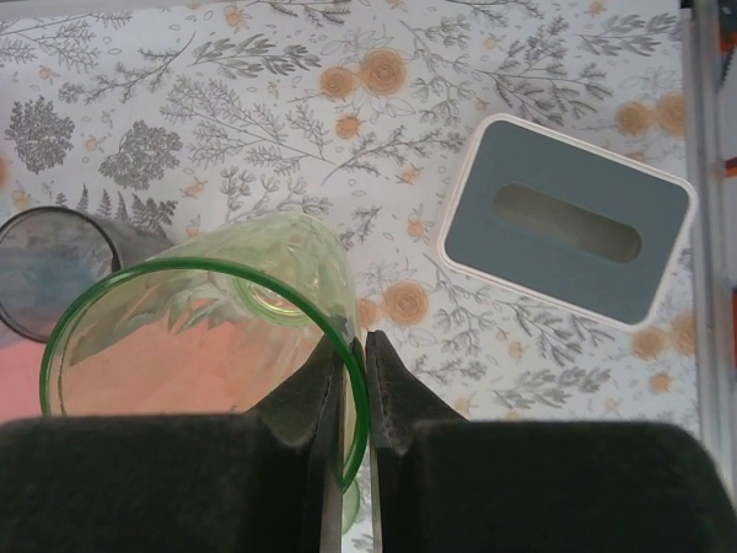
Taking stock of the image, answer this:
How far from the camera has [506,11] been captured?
418mm

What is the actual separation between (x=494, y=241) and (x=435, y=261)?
0.231 ft

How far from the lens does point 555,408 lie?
437 millimetres

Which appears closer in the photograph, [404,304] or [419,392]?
[419,392]

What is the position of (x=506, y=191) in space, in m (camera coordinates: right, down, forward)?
(0.105, -0.065, 0.368)

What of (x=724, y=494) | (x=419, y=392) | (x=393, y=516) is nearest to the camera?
(x=724, y=494)

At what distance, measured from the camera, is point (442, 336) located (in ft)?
1.415

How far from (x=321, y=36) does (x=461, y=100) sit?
0.438 ft

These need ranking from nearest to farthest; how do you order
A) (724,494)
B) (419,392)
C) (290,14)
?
(724,494) → (419,392) → (290,14)

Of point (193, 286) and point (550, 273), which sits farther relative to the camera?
point (550, 273)

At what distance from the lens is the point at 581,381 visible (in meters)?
0.436

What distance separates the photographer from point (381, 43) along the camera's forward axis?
41.8 cm

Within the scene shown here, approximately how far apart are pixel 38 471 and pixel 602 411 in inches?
18.98

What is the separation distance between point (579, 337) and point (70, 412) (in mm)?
408

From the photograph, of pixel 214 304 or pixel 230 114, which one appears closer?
pixel 214 304

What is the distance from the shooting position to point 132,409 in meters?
0.148

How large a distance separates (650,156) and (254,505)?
48.2 centimetres

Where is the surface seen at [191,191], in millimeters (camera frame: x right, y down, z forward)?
(-156, -75, 421)

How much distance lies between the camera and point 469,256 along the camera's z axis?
0.369 meters

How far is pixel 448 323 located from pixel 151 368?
0.308m

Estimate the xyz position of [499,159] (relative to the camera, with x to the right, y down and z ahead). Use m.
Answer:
(0.099, -0.089, 0.366)

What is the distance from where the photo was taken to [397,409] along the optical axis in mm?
83

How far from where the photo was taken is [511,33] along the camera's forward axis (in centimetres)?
41.9
